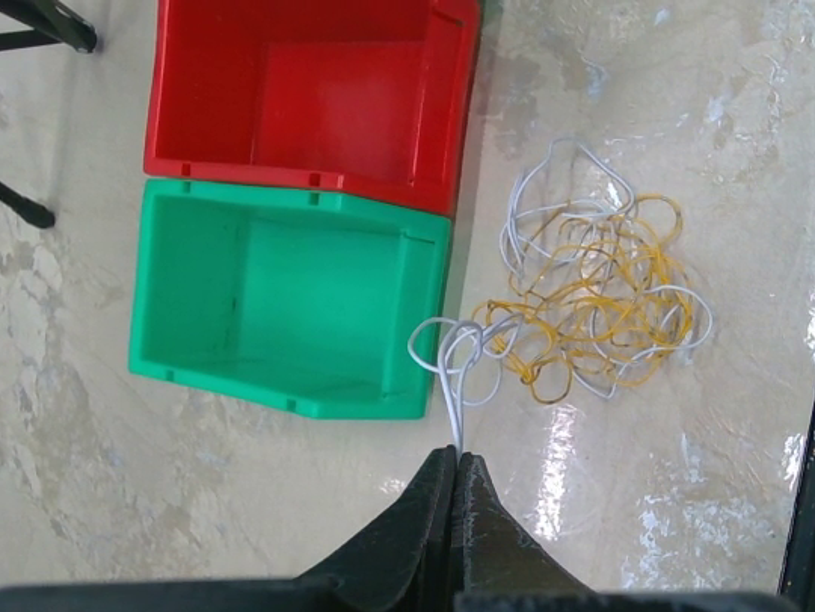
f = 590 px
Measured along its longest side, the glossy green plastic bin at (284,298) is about 18.1 cm.
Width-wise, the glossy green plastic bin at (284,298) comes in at 11.7 cm.
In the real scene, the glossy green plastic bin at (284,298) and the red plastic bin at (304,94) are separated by 13.8 cm, point to point.
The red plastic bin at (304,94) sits 39.5 cm from the camera.
